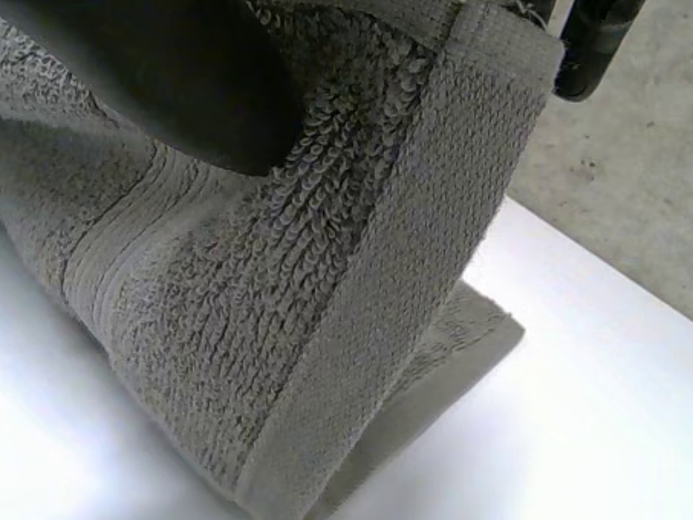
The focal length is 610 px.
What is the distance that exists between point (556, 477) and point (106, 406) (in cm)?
28.0

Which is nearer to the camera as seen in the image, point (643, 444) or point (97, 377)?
point (97, 377)

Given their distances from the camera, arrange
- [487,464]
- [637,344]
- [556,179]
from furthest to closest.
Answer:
[556,179] → [637,344] → [487,464]

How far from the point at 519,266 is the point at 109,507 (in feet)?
1.320

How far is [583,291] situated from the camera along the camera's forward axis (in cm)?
57.0

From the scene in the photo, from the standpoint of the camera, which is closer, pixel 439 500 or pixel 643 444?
pixel 439 500

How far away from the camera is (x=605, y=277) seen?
0.601m

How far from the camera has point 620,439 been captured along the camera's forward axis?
17.35 inches

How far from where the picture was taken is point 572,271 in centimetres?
59.0

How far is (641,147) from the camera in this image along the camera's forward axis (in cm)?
59.9

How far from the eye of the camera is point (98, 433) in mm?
308

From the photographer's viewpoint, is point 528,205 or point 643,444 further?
point 528,205

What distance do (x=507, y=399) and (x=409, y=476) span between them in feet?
0.356

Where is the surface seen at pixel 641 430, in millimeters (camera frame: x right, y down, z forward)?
(218, 126, 454)

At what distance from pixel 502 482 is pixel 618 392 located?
0.155 m

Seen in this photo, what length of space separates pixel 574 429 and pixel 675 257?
263mm

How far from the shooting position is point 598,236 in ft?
2.091

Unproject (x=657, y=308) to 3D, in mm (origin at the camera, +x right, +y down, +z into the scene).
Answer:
(301, 46, 591)

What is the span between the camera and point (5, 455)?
284 millimetres

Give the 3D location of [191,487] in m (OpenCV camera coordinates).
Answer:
(-0.077, 0.113, 0.306)

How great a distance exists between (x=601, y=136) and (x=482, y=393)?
337 millimetres

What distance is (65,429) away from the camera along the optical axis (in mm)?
304

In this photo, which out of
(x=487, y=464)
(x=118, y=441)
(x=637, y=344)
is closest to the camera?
(x=118, y=441)
